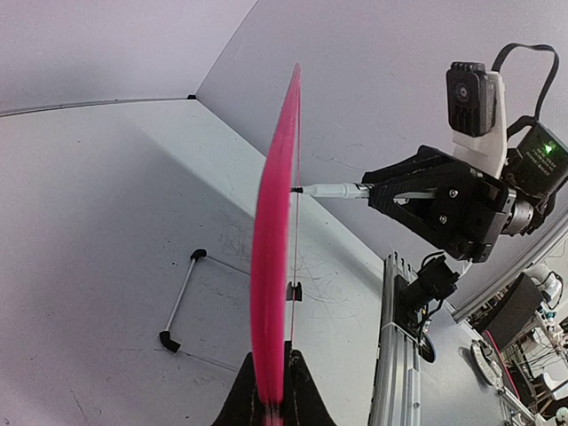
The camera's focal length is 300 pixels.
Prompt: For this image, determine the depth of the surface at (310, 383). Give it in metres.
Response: Roughly 0.072 metres.

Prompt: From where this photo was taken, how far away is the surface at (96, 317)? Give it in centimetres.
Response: Around 25.0 centimetres.

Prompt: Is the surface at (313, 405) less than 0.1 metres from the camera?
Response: Yes.

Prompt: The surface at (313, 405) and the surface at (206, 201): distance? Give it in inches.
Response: About 18.4 inches.

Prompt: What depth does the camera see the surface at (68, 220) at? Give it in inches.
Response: Estimated at 12.0 inches.

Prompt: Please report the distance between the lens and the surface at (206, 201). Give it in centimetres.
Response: Estimated at 50.7 centimetres.

